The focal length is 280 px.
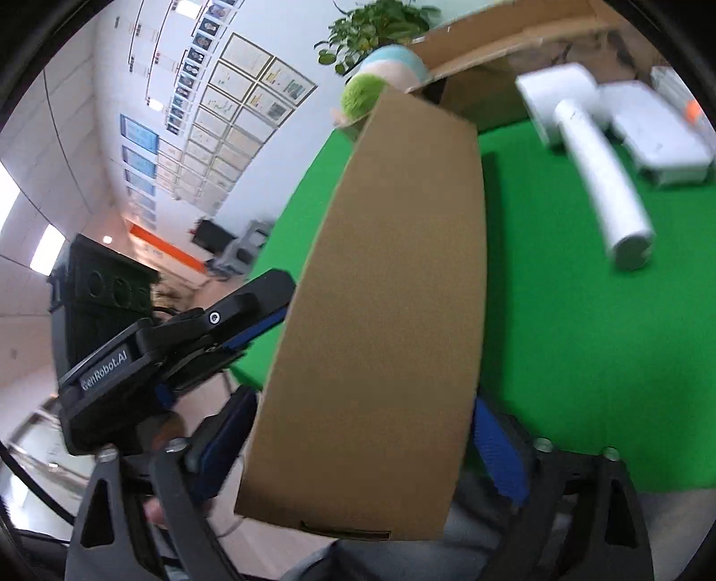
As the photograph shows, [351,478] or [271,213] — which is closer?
[351,478]

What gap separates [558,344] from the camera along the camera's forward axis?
11.1 cm

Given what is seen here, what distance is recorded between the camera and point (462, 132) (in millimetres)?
163

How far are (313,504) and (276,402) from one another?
0.040 m

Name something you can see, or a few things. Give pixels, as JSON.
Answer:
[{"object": "white hair dryer", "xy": [600, 179]}]

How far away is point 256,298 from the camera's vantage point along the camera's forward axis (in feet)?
0.430

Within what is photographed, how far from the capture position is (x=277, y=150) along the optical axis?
5.740 feet

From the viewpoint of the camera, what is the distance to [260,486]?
0.252 ft

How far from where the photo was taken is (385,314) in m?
0.106

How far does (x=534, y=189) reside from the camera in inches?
6.01

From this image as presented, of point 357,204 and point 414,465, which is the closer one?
point 414,465

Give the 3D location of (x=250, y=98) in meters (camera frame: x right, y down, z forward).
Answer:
(-0.699, -1.363, 1.301)

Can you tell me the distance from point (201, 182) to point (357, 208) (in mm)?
3059

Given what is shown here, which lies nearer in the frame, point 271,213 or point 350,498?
point 350,498

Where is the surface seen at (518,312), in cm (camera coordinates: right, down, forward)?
(8.8, 0.2, 13.5)

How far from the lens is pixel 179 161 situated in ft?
6.653

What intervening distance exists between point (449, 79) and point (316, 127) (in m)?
1.657

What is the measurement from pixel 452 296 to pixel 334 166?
0.470 m
